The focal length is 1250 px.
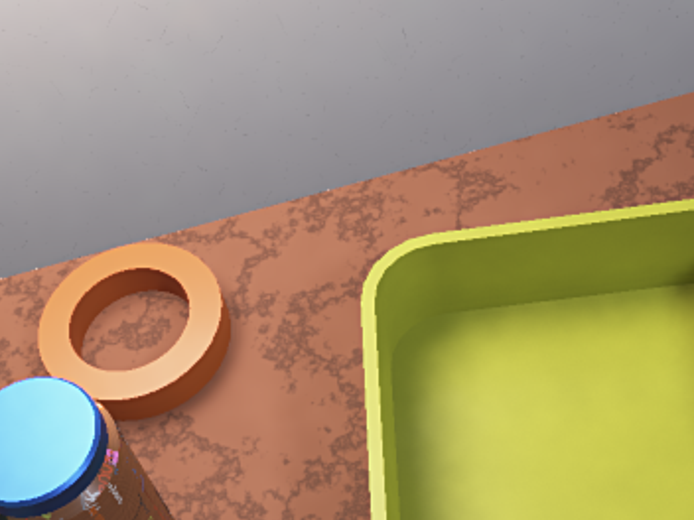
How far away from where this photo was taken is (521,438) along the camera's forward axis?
2.224 feet

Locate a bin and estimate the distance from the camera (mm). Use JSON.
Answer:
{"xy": [606, 463], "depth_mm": 661}

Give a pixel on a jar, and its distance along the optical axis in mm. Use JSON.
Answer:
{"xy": [69, 497], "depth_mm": 557}

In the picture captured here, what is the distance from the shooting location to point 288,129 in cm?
98.1

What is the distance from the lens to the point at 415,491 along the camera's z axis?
66.8cm

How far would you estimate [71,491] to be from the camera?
21.85 inches

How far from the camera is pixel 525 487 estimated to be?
0.66 metres
